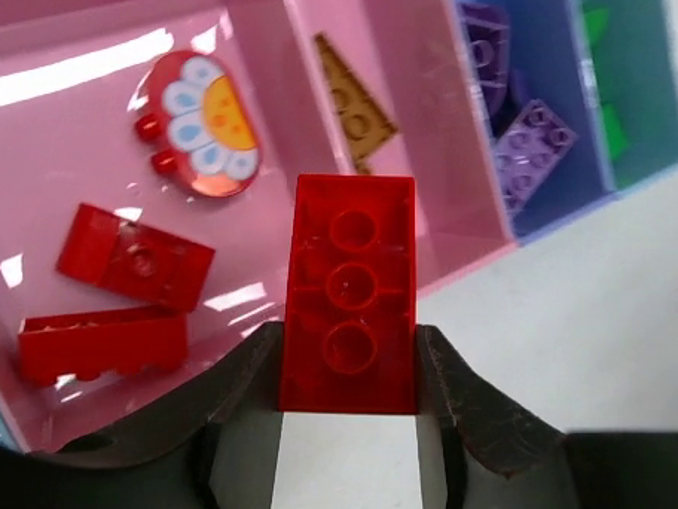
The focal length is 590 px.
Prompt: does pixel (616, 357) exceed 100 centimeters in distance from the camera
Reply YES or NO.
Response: NO.

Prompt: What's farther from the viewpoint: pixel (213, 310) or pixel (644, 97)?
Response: Pixel (644, 97).

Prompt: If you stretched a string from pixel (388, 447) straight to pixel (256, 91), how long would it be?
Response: 21.5 centimeters.

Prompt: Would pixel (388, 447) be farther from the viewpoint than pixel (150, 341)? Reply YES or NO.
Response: YES.

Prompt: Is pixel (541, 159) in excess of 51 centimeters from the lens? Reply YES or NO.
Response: NO.

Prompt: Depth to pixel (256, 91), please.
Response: 29.0 centimeters.

